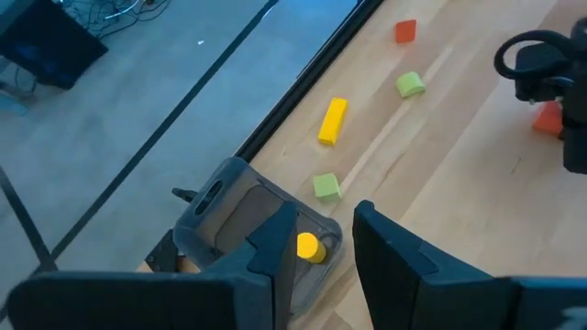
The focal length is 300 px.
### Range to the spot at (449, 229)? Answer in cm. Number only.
36.0

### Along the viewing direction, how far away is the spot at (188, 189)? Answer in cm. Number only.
141.0

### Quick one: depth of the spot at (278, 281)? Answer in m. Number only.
0.071

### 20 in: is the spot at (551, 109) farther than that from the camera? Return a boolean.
False

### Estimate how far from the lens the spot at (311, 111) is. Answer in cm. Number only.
49.4

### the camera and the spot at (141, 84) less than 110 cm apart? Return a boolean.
False

